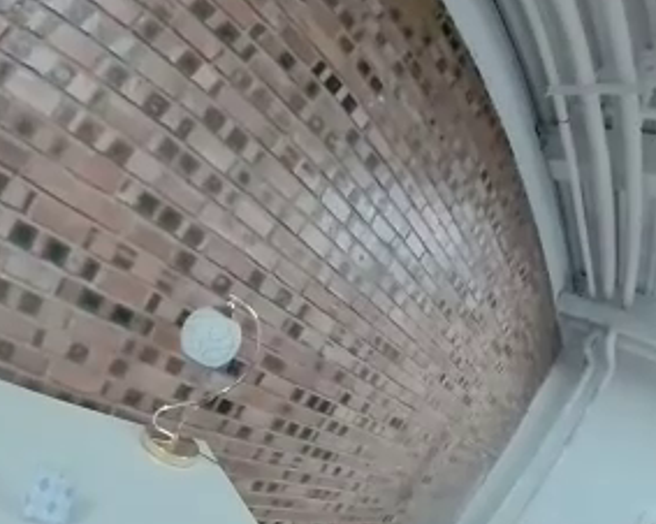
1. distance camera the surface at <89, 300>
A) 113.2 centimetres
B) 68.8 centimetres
B
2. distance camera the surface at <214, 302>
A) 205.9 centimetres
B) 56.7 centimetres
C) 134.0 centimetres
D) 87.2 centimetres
D
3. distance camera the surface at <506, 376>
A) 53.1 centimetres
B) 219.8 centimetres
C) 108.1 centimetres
B
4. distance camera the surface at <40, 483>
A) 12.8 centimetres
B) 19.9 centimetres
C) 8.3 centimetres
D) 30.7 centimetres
D
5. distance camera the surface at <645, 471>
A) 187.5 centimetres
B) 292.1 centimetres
A
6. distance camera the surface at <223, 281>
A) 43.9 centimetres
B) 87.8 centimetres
B
